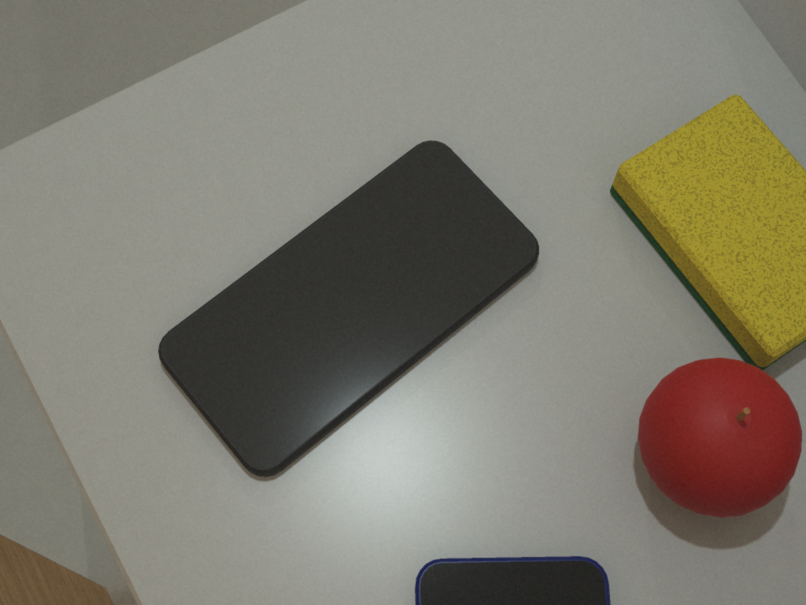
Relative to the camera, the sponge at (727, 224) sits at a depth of four hundred eighty-four millimetres.
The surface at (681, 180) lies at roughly four hundred ninety-two millimetres from the camera.
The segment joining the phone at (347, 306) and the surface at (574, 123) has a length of one hundred thirty-nine millimetres.
